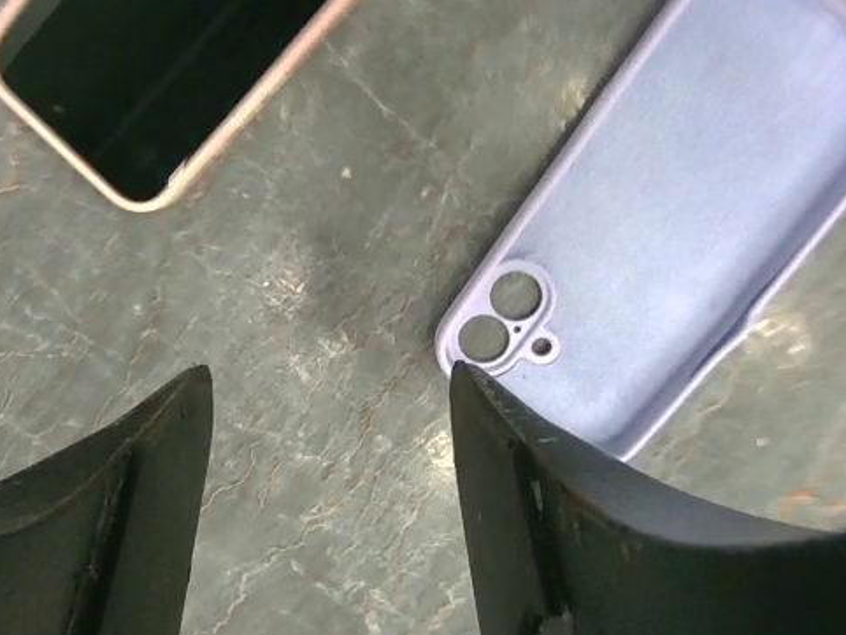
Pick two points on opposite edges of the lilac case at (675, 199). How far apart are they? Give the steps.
Physical span: about 8.0 cm
Edges: (578, 128), (783, 278)
Apparent span = sqrt((783 - 578)^2 + (278 - 128)^2) = 254 px
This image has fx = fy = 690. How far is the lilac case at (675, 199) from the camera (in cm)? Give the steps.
Depth = focal length * physical span / apparent span = 690 * 8.0 / 254 = 21.7 cm
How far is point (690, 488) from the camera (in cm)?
23.1
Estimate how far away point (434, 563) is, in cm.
24.7
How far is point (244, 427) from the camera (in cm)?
24.3
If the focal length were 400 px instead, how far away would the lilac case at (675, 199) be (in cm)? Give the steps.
Depth = focal length * physical span / apparent span = 400 * 8.0 / 254 = 12.6 cm
